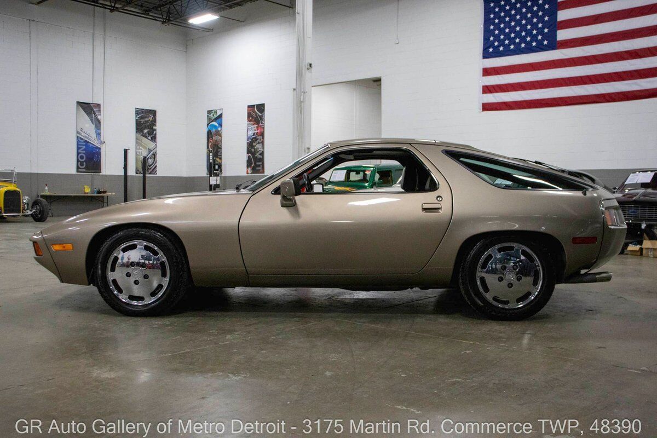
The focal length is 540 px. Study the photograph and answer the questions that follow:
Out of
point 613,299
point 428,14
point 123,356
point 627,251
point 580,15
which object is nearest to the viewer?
point 123,356

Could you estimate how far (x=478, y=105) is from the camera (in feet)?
43.2

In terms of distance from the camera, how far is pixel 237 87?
1894 centimetres

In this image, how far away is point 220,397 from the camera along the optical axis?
251cm

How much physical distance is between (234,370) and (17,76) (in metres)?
16.8

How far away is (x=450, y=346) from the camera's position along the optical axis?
3.37 metres

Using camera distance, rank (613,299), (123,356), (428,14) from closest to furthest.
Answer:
(123,356) → (613,299) → (428,14)

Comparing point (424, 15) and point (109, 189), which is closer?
point (424, 15)

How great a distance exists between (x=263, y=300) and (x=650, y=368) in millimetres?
2926

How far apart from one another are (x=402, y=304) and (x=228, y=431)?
270 centimetres

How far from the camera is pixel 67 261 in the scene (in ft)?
13.2

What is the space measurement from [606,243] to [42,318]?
164 inches

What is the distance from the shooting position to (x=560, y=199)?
3.91 metres

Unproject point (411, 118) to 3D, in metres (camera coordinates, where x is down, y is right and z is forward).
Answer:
(-2.68, 2.21, 14.49)

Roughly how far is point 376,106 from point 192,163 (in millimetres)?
7292

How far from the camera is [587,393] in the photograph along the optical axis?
2.58 m

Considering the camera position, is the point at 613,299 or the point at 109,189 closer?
the point at 613,299

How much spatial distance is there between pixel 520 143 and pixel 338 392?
11.2m

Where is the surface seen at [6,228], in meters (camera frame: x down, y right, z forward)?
(0.22, -7.56, 12.75)

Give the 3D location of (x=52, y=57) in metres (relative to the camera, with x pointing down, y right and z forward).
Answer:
(-5.07, -8.68, 17.09)

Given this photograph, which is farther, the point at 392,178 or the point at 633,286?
the point at 392,178

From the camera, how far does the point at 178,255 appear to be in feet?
13.0

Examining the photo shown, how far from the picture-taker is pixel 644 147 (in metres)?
11.0
